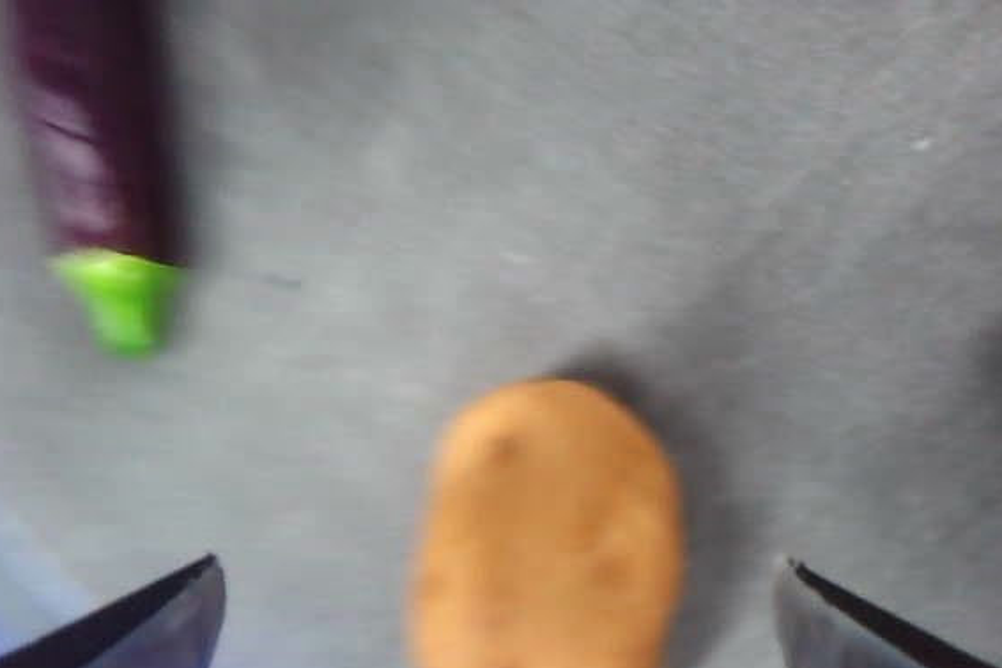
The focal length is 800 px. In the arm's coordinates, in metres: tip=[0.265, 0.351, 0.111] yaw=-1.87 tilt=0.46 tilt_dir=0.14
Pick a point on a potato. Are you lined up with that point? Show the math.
Potato: pixel (547, 574)
Going straight down, the gripper lands at: (561, 573)
Gap right in the picture ≈ -0.003 m
Gap up in the picture ≈ 0.000 m
Picture right, in the arm's axes = (cos(yaw), sin(yaw)) = (cos(-1.87), sin(-1.87)) = (-0.295, -0.956)
Picture up, in the arm's axes = (-sin(yaw), cos(yaw)) = (0.956, -0.295)
Move = gap right × picture right + gap up × picture up = -0.003 × (-0.295, -0.956) + 0.000 × (0.956, -0.295) = (0.001, 0.003) m
Target = tip + move = (0.265, 0.351) + (0.001, 0.003) = (0.266, 0.354) m
Length of the move = √(0.001² + 0.003²) = 0.003 m
Lined up (within 0.02 m)? 0.003 < 0.02, so yes
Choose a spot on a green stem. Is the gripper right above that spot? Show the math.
Green stem: pixel (124, 298)
Going straight down, the gripper lands at: (561, 573)
Gap right in the picture ≈ -0.134 m
Gap up in the picture ≈ 0.069 m
Picture right, in the arm's axes = (cos(yaw), sin(yaw)) = (cos(-1.87), sin(-1.87)) = (-0.295, -0.956)
Picture up, in the arm's axes = (-sin(yaw), cos(yaw)) = (0.956, -0.295)
Move = gap right × picture right + gap up × picture up = -0.134 × (-0.295, -0.956) + 0.069 × (0.956, -0.295) = (0.105, 0.108) m
Target = tip + move = (0.265, 0.351) + (0.105, 0.108) = (0.370, 0.459) m
Length of the move = √(0.105² + 0.108²) = 0.151 m
Lined up (within 0.02 m)? 0.151 ≥ 0.02, so no
